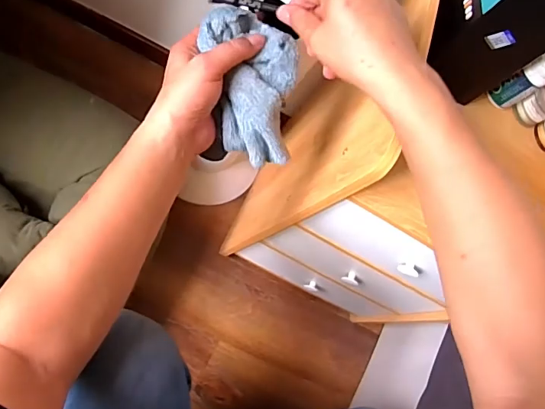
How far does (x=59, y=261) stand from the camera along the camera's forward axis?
331mm

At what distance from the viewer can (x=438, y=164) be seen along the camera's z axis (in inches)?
12.17

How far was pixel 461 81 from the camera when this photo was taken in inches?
19.61

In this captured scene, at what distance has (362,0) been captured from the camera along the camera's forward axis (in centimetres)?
31.8

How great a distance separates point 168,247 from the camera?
858mm

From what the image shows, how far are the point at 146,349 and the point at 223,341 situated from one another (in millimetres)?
460

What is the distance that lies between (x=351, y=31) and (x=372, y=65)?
0.096 ft

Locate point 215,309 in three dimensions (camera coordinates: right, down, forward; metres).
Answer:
(-0.105, 0.200, 0.878)

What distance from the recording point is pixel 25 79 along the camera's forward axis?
67.8 cm

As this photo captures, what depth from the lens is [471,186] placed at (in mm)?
296

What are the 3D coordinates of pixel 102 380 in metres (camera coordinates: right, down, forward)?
(-0.149, 0.166, 0.393)

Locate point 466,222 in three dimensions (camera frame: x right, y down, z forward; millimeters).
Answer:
(130, 15, 297)

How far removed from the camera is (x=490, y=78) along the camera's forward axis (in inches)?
18.92

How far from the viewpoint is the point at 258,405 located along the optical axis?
857 mm
